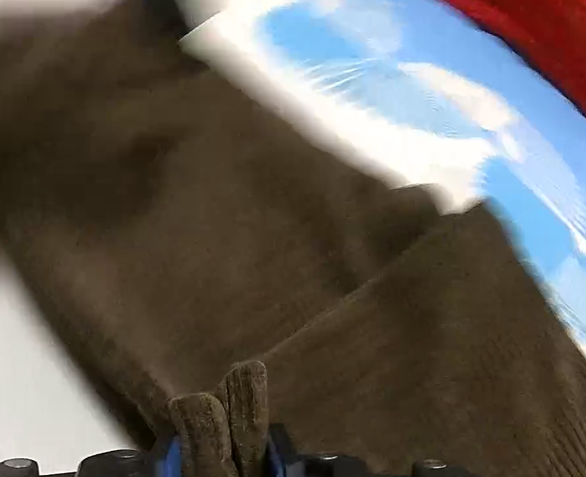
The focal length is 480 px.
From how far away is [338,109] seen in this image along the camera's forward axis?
44.5 centimetres

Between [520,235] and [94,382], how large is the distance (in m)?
0.386

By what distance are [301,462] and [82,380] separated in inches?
5.35

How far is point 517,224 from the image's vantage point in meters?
0.435

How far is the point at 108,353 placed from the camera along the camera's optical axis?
0.643ft

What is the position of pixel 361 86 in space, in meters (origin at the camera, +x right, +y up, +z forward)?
(0.075, 0.161, 0.497)

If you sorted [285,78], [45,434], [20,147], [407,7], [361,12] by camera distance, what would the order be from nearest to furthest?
[45,434], [20,147], [285,78], [361,12], [407,7]

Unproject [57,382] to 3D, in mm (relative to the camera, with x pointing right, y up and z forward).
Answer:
(-103, -61, 189)

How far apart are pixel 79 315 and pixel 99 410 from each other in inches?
1.77

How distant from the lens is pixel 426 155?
0.450m

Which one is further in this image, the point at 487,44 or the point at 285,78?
the point at 487,44

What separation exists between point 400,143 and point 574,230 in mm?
229

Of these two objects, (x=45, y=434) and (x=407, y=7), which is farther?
(x=407, y=7)

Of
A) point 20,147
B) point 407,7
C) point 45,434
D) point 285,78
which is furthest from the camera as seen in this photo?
point 407,7

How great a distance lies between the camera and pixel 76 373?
0.639 ft

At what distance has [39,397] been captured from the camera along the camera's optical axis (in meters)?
0.181

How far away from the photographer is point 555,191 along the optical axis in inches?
20.52

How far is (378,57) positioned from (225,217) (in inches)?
15.85

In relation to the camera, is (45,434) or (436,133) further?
(436,133)

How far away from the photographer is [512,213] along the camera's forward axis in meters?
0.444

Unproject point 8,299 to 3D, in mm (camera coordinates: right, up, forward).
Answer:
(-137, -26, 206)

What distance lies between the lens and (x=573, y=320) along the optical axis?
37.8 cm

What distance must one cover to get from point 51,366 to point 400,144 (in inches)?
14.04
